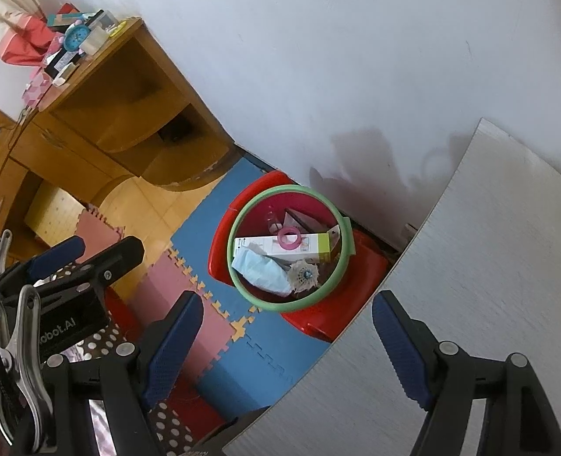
At what distance from the camera does the wooden corner shelf @ [122, 104] appear? Roughly is fine. Say it as you would aloud. Answer: ninety-six centimetres
I want to know how far the surface at [250, 263] is from the light blue face mask @ [259, 270]. Roughly is fine. Say it as you would aloud. Answer: two centimetres
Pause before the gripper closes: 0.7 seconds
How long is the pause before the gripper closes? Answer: 0.7 seconds
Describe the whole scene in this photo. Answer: A round bin with a green rim sits on the floor against a pale wall, holding a box, crumpled items and other odds and ends. A pale flat surface fills the right side, while a wooden shelf unit and coloured floor mats are on the left. Black gripper parts show at the left and bottom edges.
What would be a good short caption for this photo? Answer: Robot gripper above a cluttered bin
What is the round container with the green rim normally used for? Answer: Holding rubbish or small items
How much distance separates the camera from the light blue face mask @ [259, 270]? Roughly is fine. Say it as you would aloud. Answer: fifty-one centimetres
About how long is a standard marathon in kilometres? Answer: About 42 kilometres
